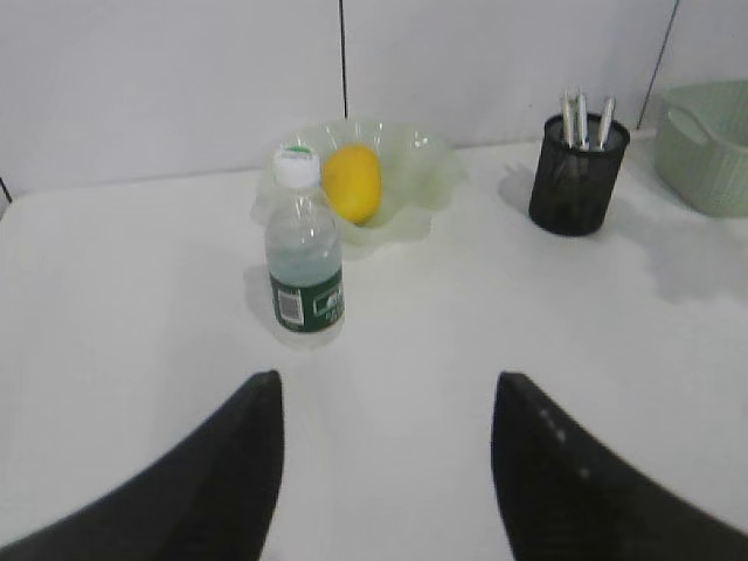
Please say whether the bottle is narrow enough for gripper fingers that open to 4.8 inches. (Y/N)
Y
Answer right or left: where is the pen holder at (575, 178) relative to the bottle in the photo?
right
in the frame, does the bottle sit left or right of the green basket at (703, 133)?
left
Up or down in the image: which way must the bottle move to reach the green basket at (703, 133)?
up
